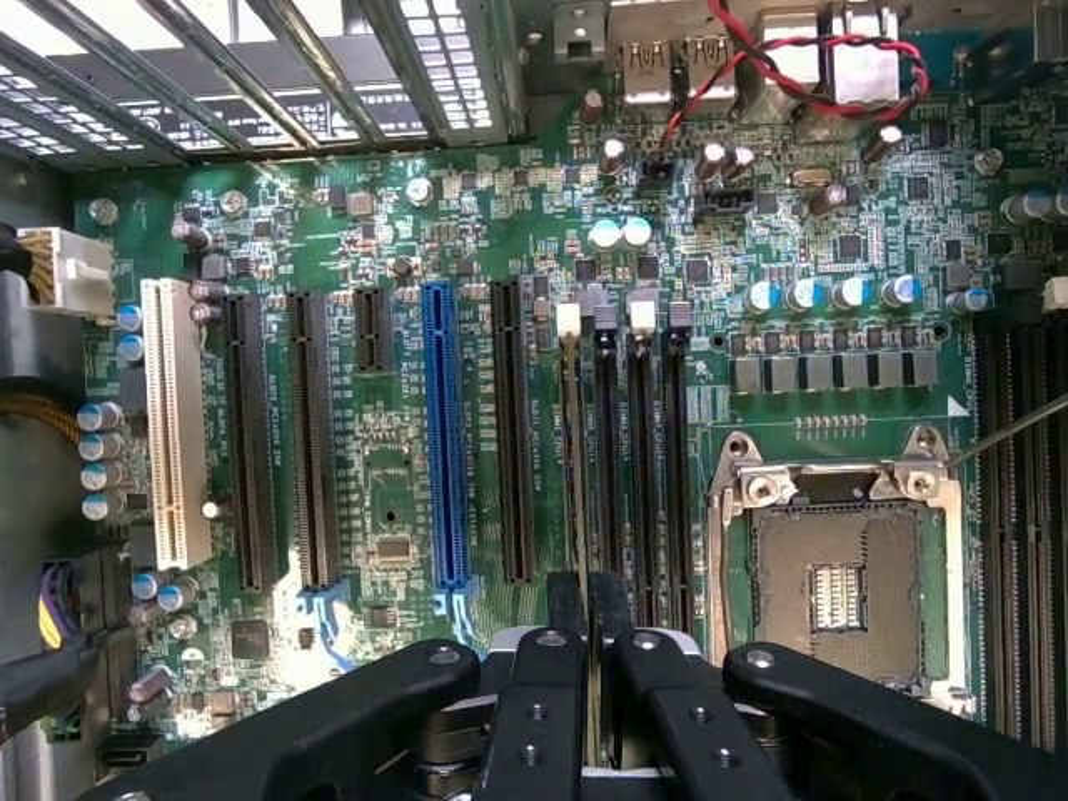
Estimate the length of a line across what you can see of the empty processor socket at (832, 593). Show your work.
Real size ≈ 4.9 cm
Endpoints: (756, 593), (918, 593)
Size in pixels = 918 − 756 = 162 px
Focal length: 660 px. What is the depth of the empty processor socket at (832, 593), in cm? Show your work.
Distance from the camera = focal length × real size / size in pixels = 660 × 4.9 / 162 = 20.0 cm
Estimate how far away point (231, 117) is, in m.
0.206
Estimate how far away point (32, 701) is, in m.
0.144
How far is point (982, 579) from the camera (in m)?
0.199
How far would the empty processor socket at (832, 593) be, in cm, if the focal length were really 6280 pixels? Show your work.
Distance from the camera = focal length × real size / size in pixels = 6280 × 4.9 / 162 = 190.0 cm
